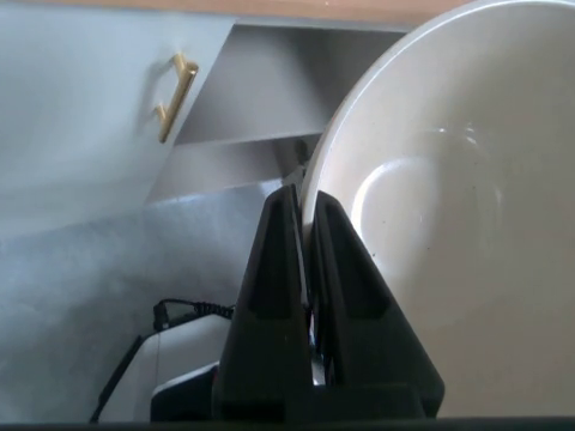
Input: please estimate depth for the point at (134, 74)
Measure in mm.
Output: 317
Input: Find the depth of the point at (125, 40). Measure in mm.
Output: 266
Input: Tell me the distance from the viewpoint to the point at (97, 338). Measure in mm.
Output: 821
